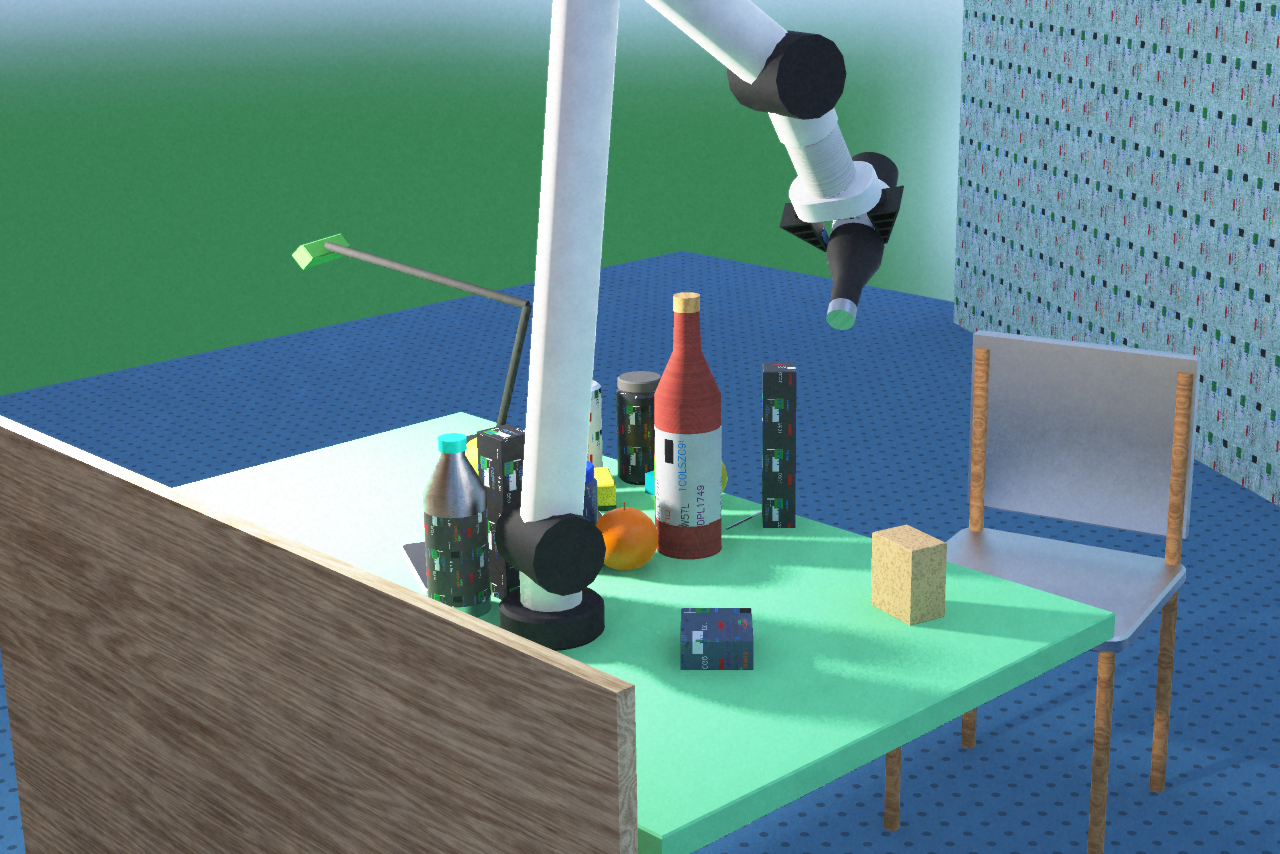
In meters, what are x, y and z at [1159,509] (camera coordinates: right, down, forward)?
(0.947, 0.150, 3.453)

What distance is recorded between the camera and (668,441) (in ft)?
7.006

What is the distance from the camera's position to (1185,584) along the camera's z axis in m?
4.593

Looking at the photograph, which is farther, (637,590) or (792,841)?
(792,841)

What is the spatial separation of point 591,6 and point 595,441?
2.426 feet

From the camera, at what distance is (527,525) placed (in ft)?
6.283

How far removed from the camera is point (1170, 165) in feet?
18.117

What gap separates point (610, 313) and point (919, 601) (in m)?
5.489

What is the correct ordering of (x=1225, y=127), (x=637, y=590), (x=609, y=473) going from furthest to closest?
(x=1225, y=127)
(x=609, y=473)
(x=637, y=590)

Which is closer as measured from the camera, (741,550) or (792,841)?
(741,550)

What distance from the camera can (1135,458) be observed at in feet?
11.323

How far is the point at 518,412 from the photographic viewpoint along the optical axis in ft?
20.048

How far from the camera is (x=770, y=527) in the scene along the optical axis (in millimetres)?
2263

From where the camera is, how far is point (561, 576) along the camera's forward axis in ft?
6.263

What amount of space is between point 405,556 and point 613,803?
0.733 meters

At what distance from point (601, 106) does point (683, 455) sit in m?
0.472

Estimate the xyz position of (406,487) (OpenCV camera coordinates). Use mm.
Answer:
(-300, 78, 2434)

